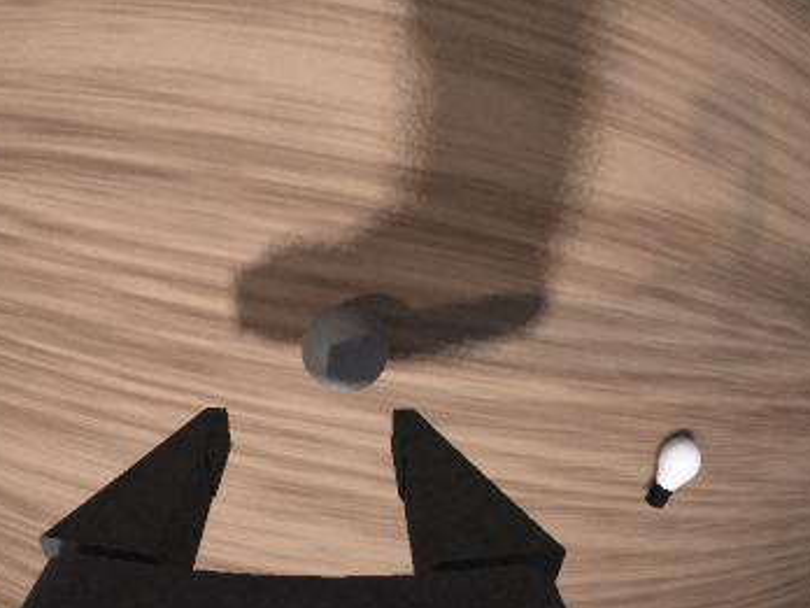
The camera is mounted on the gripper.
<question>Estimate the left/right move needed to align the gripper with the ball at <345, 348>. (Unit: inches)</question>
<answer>0.5 inches to the right.</answer>
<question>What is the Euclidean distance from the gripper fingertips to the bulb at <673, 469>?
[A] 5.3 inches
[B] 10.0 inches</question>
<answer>[B] 10.0 inches</answer>
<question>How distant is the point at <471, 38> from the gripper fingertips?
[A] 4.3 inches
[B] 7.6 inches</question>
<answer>[B] 7.6 inches</answer>
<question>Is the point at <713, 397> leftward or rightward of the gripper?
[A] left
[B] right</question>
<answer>[B] right</answer>
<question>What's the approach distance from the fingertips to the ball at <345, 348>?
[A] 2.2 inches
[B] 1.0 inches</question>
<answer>[A] 2.2 inches</answer>
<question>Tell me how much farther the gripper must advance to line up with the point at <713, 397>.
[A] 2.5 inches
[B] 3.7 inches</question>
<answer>[B] 3.7 inches</answer>
